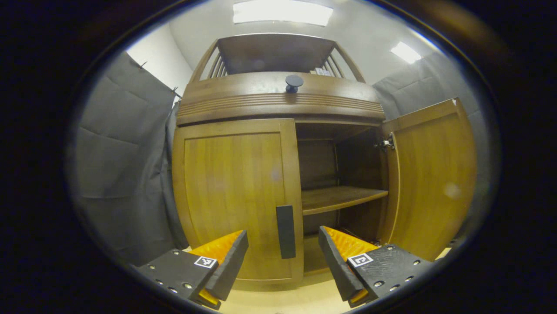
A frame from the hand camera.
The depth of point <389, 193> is 30.2 centimetres.
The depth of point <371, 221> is 37.8 centimetres.
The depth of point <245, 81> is 29.0 centimetres.
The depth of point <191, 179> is 25.1 centimetres.
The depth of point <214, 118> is 27.2 centimetres.
